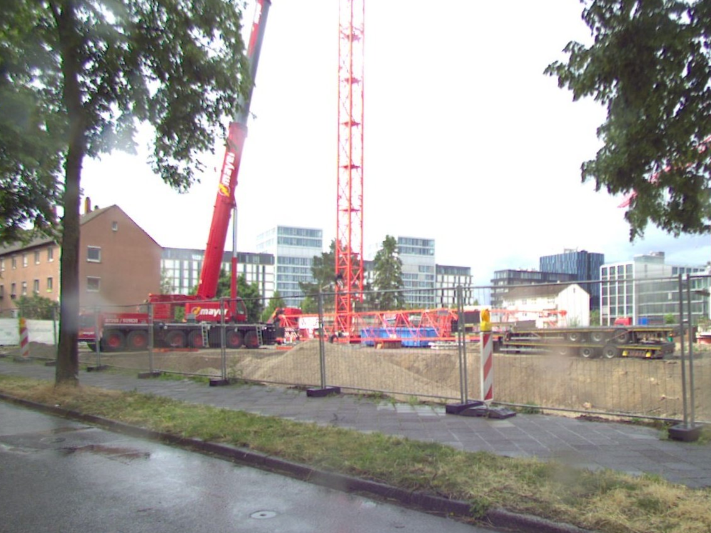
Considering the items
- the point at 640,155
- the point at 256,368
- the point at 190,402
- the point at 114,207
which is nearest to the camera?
the point at 640,155

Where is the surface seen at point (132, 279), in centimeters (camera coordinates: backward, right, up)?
(-6240, -2151, -131)

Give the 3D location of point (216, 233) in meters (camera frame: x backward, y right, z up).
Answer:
(-48.79, -10.55, 2.40)

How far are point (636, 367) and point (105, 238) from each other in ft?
161

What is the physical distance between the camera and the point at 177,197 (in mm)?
17035

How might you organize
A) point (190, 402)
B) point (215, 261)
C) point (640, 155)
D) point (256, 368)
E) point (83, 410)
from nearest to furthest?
point (640, 155)
point (83, 410)
point (190, 402)
point (256, 368)
point (215, 261)

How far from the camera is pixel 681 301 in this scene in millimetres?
7391

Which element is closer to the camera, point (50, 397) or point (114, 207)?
point (50, 397)

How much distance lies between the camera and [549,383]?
3344 cm

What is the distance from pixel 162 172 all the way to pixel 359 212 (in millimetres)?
50943

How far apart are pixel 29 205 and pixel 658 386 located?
28304 millimetres

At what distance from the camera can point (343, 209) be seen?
67.1 m

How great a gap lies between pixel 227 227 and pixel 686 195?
148 ft

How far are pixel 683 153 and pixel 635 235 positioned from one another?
979 mm

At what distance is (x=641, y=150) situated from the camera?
592cm

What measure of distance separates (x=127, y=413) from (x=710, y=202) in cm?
867

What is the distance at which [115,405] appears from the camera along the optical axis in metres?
11.1

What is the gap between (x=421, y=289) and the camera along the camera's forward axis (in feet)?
34.4

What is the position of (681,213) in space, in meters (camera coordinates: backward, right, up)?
(-6.74, 3.63, 0.57)

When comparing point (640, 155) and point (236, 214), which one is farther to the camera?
point (236, 214)

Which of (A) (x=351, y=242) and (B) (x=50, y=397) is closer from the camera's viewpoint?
(B) (x=50, y=397)

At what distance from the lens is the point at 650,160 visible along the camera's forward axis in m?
6.10

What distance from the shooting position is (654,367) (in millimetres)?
30188
